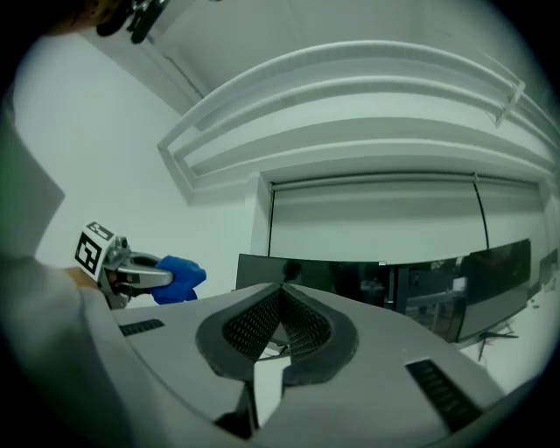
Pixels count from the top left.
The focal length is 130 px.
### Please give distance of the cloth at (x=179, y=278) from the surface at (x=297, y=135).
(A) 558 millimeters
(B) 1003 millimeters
B

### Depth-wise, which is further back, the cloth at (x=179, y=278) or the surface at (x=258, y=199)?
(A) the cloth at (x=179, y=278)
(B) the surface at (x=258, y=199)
B

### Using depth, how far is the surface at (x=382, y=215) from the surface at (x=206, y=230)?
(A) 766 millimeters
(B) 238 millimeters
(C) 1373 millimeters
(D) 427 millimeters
C

